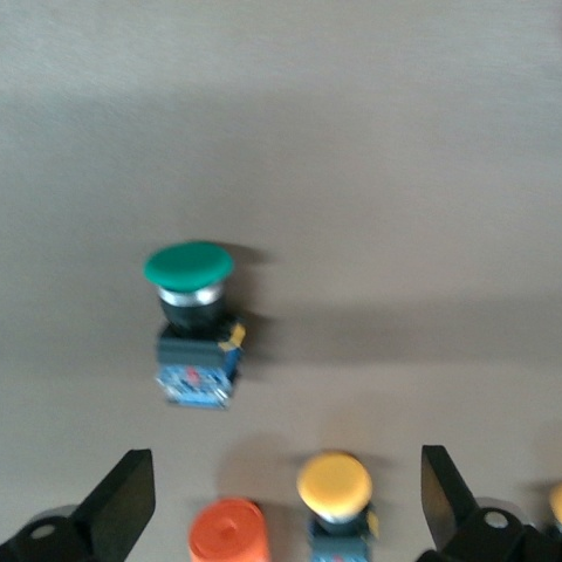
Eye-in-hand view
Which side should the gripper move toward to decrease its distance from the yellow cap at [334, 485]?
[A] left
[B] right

B

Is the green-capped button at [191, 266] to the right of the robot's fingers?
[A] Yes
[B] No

B

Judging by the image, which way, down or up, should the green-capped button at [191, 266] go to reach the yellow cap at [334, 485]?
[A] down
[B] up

A

